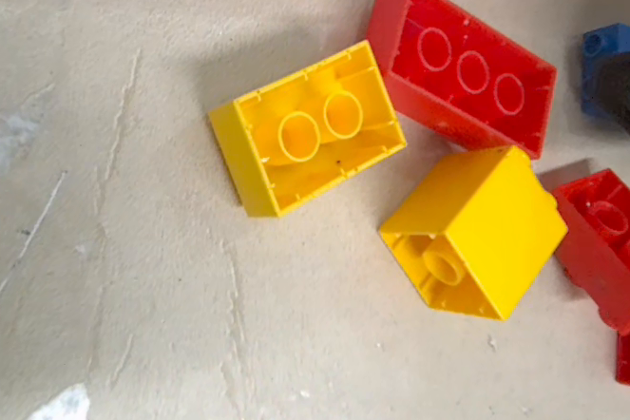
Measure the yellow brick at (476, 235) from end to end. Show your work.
Actual size ≈ 5.1 cm
Edges: (422, 297), (533, 171)
Size in the image = √((533 − 422)² + (297 − 171)²) = 168 px
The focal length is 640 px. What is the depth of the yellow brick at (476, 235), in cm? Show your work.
Depth = focal length × actual size / size in the image = 640 × 5.1 / 168 = 19.4 cm
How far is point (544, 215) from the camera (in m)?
0.196
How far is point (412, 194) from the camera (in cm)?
21.5
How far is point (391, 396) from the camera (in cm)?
20.3
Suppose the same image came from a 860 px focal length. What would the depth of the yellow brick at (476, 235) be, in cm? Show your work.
Depth = focal length × actual size / size in the image = 860 × 5.1 / 168 = 26.1 cm
